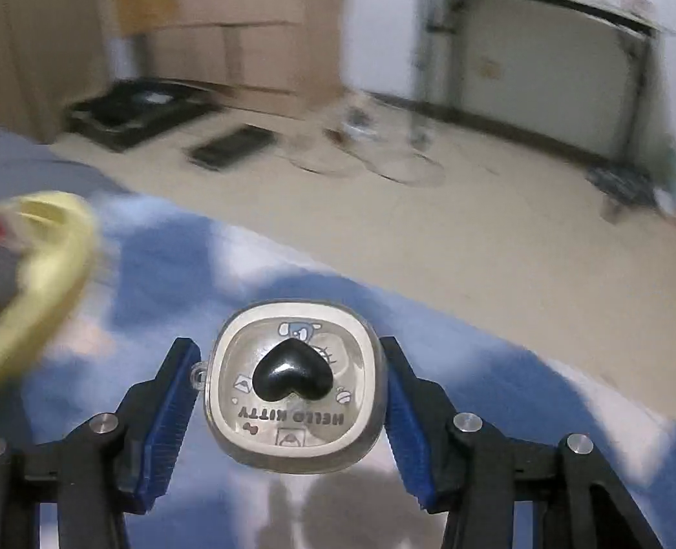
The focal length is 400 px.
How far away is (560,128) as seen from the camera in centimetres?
156.0

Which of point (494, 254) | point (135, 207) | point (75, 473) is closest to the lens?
point (75, 473)

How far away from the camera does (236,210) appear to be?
1.250 metres

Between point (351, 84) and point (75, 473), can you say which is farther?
point (351, 84)

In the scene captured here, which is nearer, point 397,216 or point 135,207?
point 135,207

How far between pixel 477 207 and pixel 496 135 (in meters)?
0.690

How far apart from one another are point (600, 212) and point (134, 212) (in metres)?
1.533

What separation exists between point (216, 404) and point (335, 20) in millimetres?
2114

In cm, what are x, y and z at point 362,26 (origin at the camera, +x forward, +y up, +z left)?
(179.6, 126.5, -16.5)

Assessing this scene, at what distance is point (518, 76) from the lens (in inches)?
60.50

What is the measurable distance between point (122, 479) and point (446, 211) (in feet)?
4.230

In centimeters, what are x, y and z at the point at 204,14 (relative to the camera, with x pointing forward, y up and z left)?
(169.5, 135.8, 64.5)

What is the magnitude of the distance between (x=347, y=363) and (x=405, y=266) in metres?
0.989

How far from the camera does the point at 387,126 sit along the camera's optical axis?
70.27 inches

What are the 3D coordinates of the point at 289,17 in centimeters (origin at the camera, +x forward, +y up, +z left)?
(152.0, 114.0, 17.6)

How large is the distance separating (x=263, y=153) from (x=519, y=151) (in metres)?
1.130

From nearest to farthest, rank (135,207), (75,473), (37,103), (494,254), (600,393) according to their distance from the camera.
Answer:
(75,473) → (600,393) → (135,207) → (494,254) → (37,103)

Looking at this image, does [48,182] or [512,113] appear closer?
[48,182]

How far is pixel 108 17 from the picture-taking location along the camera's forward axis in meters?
1.710

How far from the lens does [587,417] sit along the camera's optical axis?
0.644ft

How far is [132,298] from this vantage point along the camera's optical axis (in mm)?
254

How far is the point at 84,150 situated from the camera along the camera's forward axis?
1.615 metres

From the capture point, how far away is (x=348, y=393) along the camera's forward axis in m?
0.100
